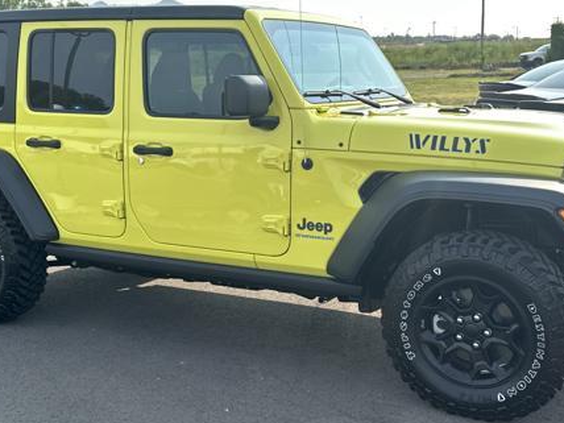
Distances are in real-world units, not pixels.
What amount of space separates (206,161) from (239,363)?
1209mm

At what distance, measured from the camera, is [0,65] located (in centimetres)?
487

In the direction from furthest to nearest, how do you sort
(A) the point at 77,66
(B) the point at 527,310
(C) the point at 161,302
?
1. (C) the point at 161,302
2. (A) the point at 77,66
3. (B) the point at 527,310

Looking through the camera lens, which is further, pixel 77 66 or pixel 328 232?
pixel 77 66

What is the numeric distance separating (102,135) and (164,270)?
887mm

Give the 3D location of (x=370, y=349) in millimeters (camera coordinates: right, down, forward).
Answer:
(545, 848, 4570)

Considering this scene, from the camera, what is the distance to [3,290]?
192 inches

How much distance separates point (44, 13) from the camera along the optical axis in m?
4.72

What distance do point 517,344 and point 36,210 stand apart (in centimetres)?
300

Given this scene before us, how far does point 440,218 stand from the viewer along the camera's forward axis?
154 inches

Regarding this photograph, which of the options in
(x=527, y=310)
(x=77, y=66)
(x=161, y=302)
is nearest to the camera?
(x=527, y=310)

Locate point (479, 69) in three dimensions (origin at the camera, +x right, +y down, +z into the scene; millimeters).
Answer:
(10325, -7456, 39345)

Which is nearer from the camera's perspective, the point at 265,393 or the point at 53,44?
the point at 265,393

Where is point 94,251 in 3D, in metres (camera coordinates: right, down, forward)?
(-1.17, 0.25, 4.66)

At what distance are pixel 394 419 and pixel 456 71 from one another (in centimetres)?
3650

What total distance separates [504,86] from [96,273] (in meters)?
6.49

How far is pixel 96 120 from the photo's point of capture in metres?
4.47

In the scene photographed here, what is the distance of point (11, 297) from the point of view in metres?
4.91

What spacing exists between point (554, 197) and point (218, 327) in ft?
8.11

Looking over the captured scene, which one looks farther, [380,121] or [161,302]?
[161,302]

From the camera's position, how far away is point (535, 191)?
11.0ft

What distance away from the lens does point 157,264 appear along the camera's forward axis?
174 inches

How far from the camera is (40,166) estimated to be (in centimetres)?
472
